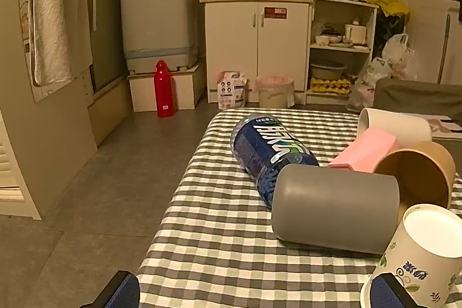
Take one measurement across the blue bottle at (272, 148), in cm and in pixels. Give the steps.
Real size ≈ 6.2 cm
Edge pixels: (246, 172), (290, 133)
Size in the image = √((290 - 246)² + (172 - 133)²) = 59 px
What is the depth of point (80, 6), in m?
1.042
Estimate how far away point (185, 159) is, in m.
1.432
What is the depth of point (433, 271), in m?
0.150
